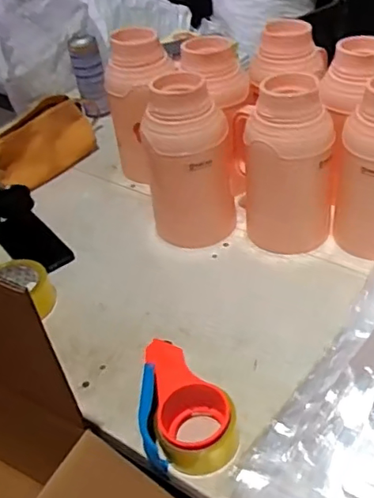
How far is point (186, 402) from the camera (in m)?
0.596
